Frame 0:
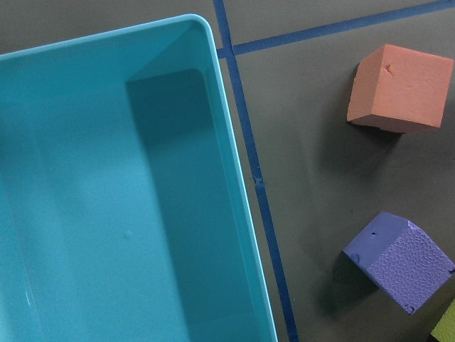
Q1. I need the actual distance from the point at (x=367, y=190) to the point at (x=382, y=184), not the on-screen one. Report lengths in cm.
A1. It comes to 1.7cm.

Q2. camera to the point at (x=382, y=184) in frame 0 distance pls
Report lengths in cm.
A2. Approximately 34.4cm.

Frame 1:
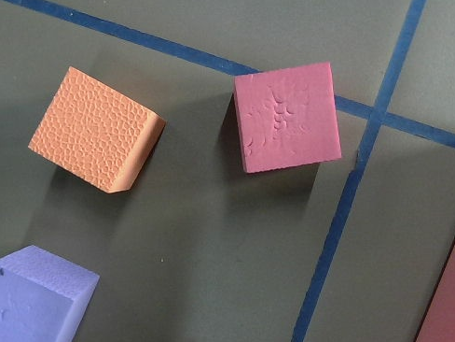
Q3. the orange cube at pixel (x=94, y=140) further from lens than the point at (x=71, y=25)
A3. nope

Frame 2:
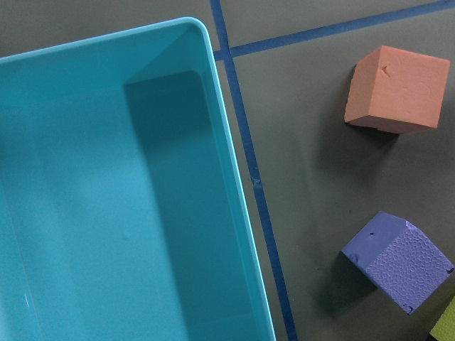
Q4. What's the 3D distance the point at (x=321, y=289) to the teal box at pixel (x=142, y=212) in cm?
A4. The distance is about 20.2cm.

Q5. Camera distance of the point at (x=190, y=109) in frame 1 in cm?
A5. Around 32.9cm.

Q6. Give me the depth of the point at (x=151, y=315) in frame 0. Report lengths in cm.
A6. I'd estimate 34.1cm.

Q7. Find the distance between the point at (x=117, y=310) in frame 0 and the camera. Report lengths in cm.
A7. Estimated at 34.0cm.

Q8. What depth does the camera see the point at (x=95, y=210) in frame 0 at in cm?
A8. Somewhere near 33.4cm.

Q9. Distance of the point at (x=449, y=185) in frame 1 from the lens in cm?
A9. Roughly 32.9cm.

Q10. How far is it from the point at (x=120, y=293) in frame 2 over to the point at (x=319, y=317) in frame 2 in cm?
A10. Looks like 21.0cm.

